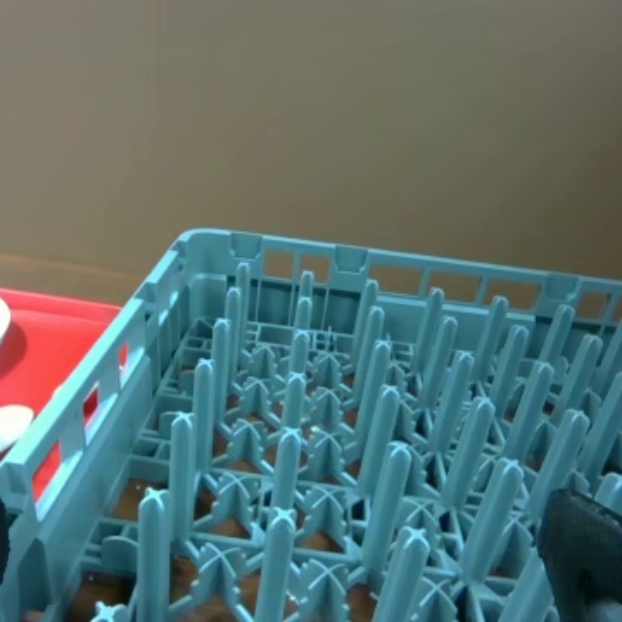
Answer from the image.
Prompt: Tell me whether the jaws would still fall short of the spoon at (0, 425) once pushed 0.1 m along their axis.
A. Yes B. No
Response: A

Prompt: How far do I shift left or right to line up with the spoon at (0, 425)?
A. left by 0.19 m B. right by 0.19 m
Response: A

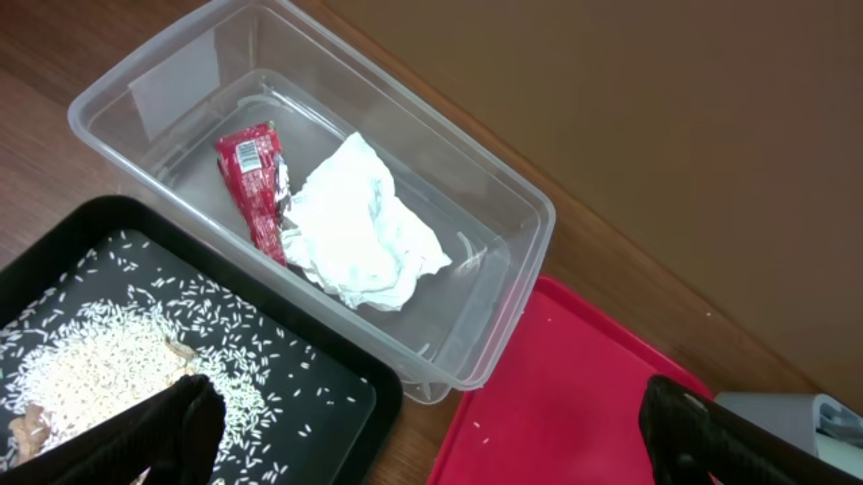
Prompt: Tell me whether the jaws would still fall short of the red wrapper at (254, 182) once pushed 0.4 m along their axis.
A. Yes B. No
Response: B

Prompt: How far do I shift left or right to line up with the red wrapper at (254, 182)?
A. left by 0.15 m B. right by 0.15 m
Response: A

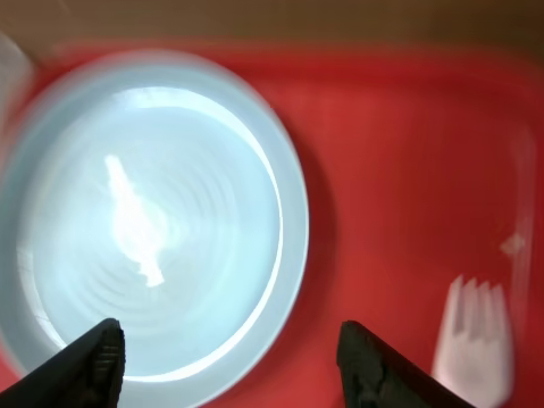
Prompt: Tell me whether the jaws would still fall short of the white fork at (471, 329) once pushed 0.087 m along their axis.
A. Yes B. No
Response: B

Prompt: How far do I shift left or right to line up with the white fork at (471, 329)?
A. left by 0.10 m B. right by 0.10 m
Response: B

